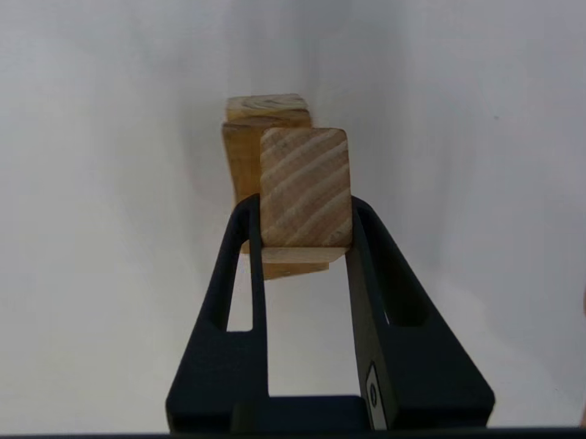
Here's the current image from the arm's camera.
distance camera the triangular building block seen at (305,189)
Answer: 108 millimetres
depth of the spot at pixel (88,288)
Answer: 194 millimetres
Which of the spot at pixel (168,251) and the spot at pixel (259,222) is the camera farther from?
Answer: The spot at pixel (168,251)
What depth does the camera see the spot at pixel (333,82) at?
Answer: 161 millimetres
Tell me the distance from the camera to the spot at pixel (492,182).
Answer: 191 millimetres
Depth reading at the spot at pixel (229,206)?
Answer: 182 millimetres
